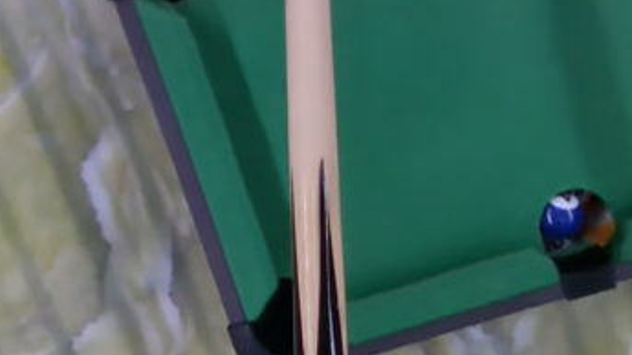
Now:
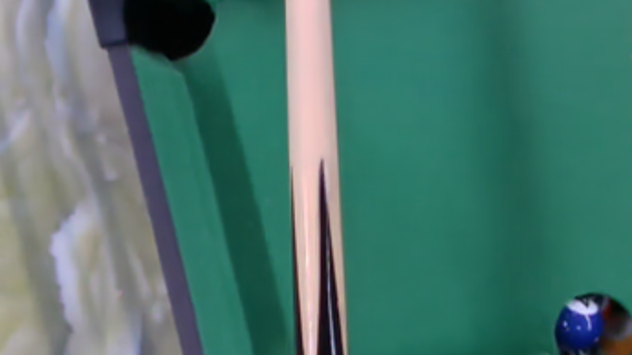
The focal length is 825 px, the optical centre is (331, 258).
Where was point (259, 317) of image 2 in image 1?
[275, 232]
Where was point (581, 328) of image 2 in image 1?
[564, 220]
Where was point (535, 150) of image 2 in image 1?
[517, 62]
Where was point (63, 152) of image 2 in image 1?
[81, 86]
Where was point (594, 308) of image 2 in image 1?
[575, 202]
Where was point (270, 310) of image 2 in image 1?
[284, 225]
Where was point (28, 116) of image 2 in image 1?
[45, 54]
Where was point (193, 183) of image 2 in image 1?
[205, 120]
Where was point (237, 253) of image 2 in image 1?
[250, 177]
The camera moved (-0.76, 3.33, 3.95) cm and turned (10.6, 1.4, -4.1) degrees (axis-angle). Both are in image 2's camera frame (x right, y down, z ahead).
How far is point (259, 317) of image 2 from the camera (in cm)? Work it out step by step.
In image 1: (275, 232)
Lens distortion: small
Corrected for the turn = (275, 232) rotated by (-10.6, -1.4, 4.1) degrees = (250, 381)
Disparity in y = 381 - 317 = 64 px
Pixels from centre = 381 - 258 = 123 px
Depth = (focal length * move down - pixels from centre * move ahead) / disparity = (825 * 3.33 - 123 * 3.95) / 64 = (2747.25 - 485.85) / 64 = 2261.4 / 64 = 35.3 cm
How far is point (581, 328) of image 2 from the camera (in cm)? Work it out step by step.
In image 1: (564, 220)
Lens distortion: small
Corrected for the turn = (564, 220) rotated by (-10.6, -1.4, 4.1) degrees = (541, 389)
Disparity in y = 389 - 328 = 61 px
Pixels from centre = 389 - 258 = 131 px
Depth = (focal length * move down - pixels from centre * move ahead) / disparity = (825 * 3.33 - 131 * 3.95) / 61 = (2747.25 - 517.45) / 61 = 2229.8 / 61 = 36.6 cm
